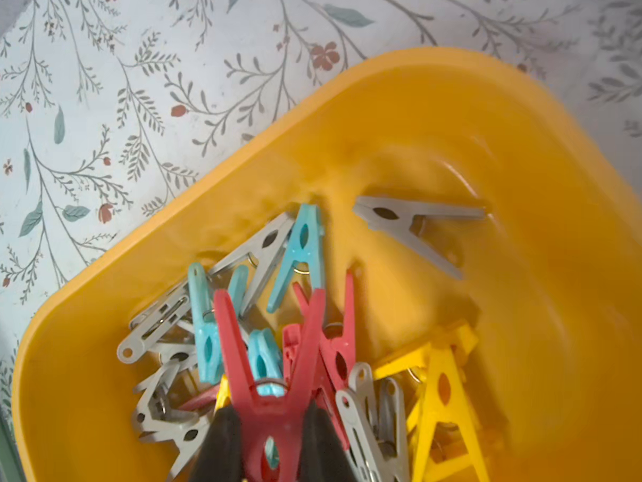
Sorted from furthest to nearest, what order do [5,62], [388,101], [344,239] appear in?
[5,62], [344,239], [388,101]

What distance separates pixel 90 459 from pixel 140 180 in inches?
5.79

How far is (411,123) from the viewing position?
0.17 metres

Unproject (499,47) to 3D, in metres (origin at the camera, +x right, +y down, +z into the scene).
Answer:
(0.083, -0.085, 0.180)

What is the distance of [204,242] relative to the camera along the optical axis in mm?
173

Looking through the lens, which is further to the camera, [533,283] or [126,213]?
[126,213]

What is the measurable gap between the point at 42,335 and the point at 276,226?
121mm

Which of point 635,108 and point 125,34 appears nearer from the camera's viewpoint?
point 635,108

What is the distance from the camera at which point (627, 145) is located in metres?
0.17

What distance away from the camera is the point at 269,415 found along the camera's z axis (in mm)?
88

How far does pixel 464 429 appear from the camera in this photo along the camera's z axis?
0.16 m

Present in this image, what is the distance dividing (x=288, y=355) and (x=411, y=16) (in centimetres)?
17.2

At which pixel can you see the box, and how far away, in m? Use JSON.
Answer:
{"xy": [592, 301], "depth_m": 0.159}

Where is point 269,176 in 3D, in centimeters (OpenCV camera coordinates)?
(-2.3, -2.6, 15.2)

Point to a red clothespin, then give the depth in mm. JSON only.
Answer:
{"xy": [269, 412], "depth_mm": 88}

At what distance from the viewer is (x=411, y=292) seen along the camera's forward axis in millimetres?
182

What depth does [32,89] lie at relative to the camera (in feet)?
0.78

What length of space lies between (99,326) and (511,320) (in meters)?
0.20

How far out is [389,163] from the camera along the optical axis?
0.18m
